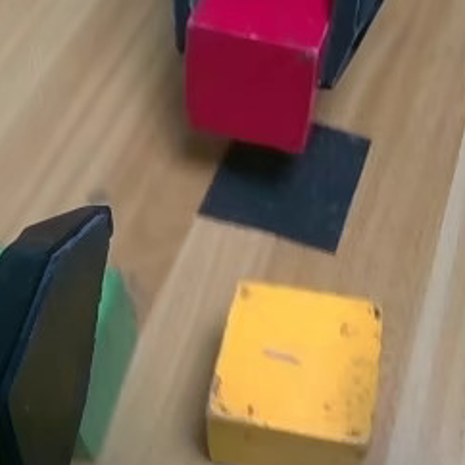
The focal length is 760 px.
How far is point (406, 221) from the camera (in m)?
0.26
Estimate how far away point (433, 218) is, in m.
0.26
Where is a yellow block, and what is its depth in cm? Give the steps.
Position in the image: (294, 383)
Endpoints: (213, 368), (378, 396)
Apparent size = sqrt((378 - 213)**2 + (396 - 368)**2) = 167 px
Real size ~ 4.0 cm
Depth = focal length * real size / apparent size = 760 * 4.0 / 167 = 18.2 cm
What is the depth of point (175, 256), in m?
0.25
